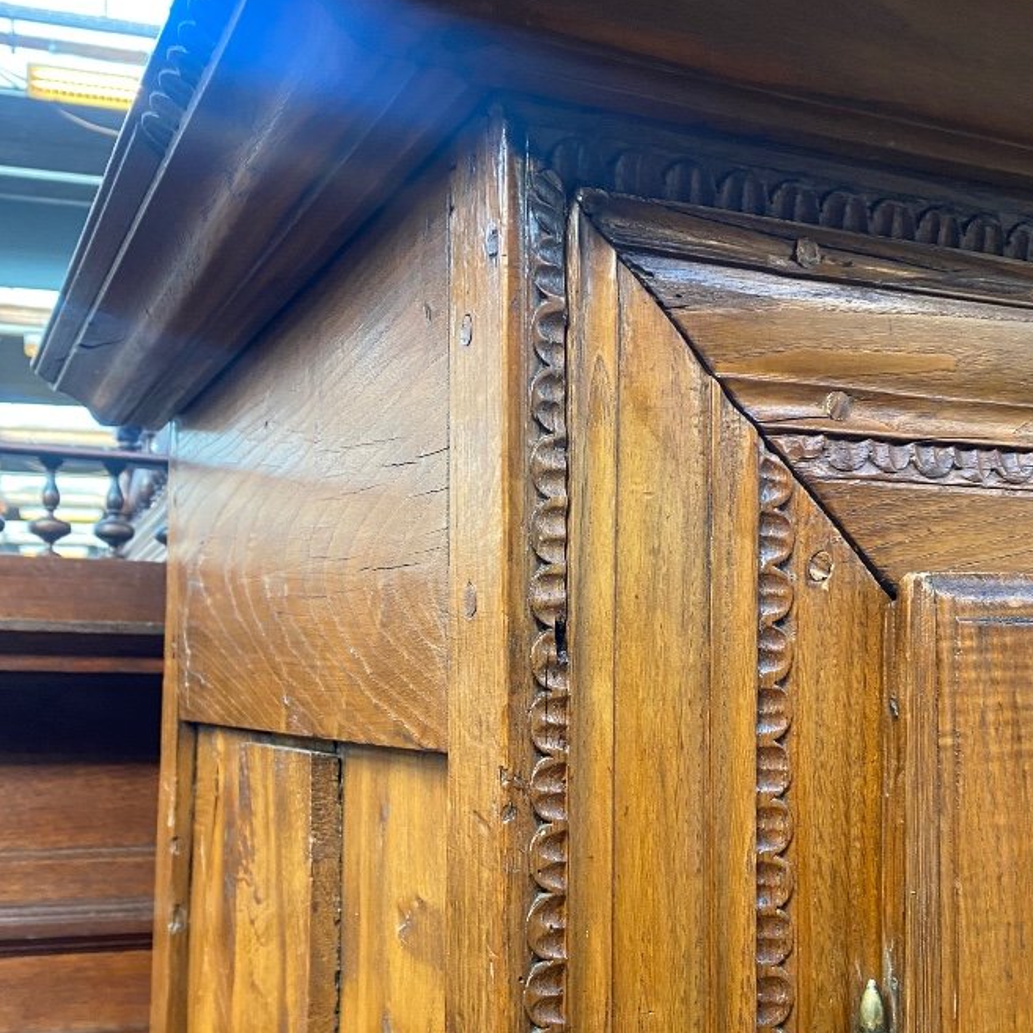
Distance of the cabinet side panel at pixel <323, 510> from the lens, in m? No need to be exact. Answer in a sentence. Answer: The cabinet side panel at pixel <323, 510> is at a depth of 0.55 meters.
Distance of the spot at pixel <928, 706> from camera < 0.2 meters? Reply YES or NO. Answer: NO
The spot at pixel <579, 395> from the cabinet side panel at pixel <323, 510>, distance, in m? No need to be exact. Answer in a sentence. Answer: The distance separating the spot at pixel <579, 395> and the cabinet side panel at pixel <323, 510> is roughly 0.18 meters.
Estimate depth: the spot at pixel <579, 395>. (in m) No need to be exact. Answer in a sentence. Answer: In this image, the depth of the spot at pixel <579, 395> is roughly 0.39 meters.
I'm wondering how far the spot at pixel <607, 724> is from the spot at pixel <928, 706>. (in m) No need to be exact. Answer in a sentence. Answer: A straight line from the spot at pixel <928, 706> to the spot at pixel <607, 724> would be 0.10 meters long.
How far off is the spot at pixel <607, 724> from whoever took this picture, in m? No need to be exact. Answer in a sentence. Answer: The image puts the spot at pixel <607, 724> at a depth of 0.39 meters.
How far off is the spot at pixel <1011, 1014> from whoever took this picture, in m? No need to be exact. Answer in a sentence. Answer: The distance from the camera to the spot at pixel <1011, 1014> is 0.41 meters.
